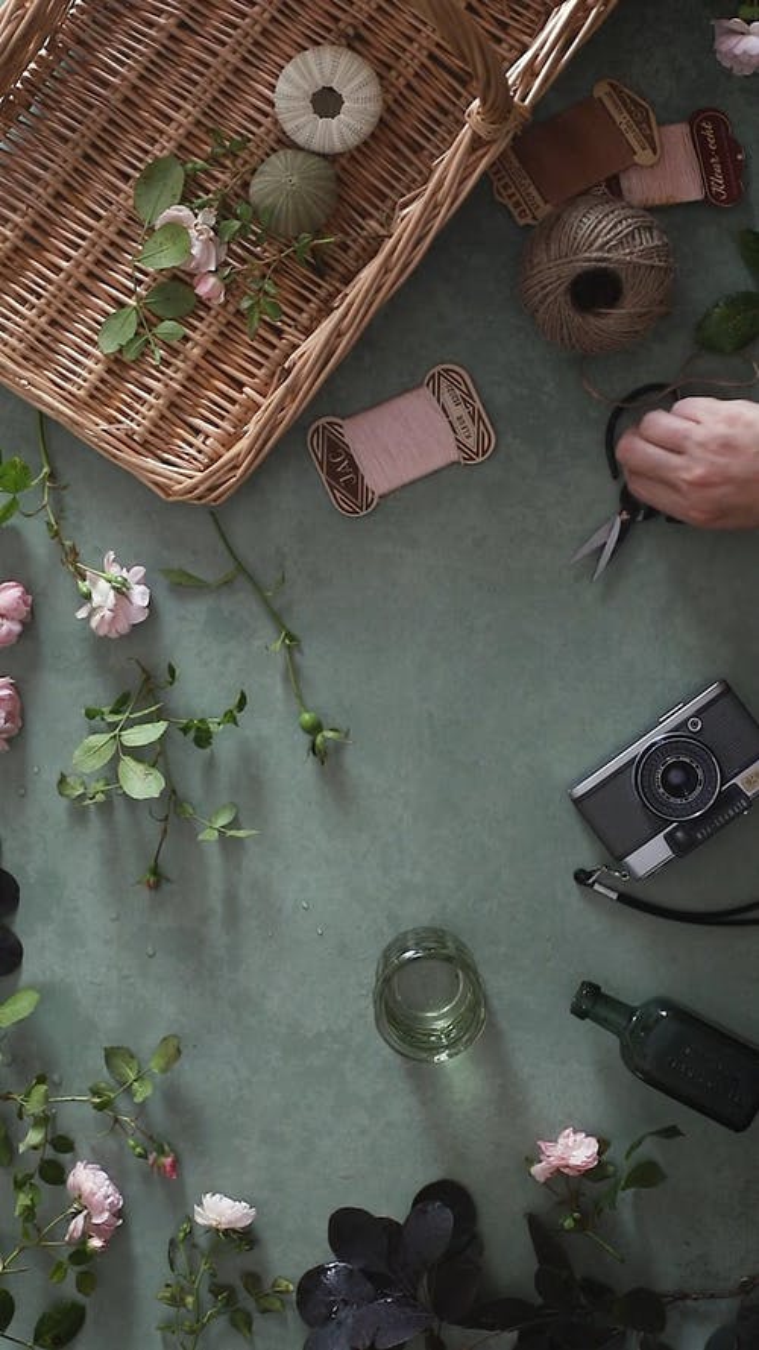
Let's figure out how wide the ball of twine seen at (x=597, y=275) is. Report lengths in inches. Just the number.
3.6

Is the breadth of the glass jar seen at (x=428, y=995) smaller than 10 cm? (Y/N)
Y

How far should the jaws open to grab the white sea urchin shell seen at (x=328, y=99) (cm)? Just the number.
6.2

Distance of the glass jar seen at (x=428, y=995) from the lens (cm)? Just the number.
124.0

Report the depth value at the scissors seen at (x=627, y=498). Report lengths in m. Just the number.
1.226

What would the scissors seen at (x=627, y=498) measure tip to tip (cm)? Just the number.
12.3

